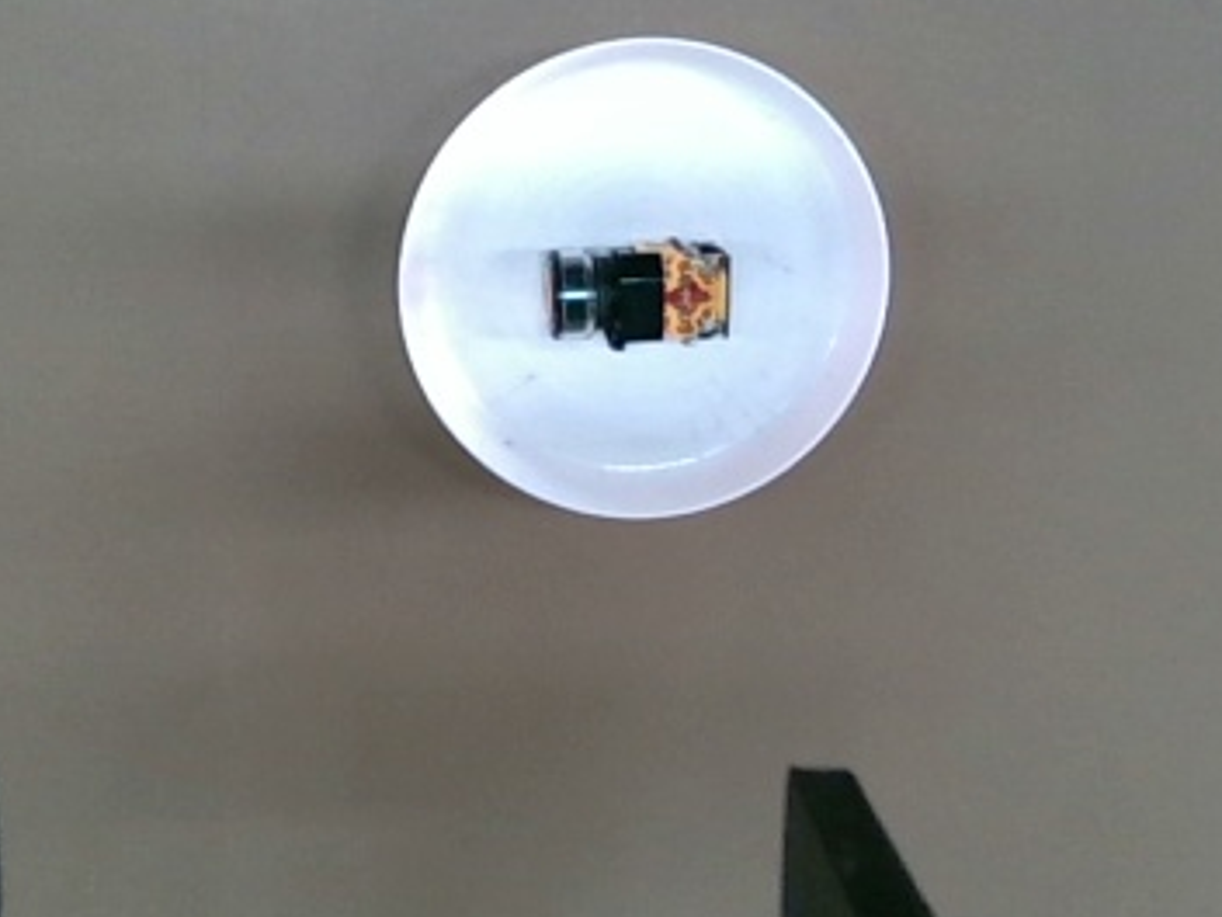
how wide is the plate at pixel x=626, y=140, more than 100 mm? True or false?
true
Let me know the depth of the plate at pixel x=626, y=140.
20.1 in
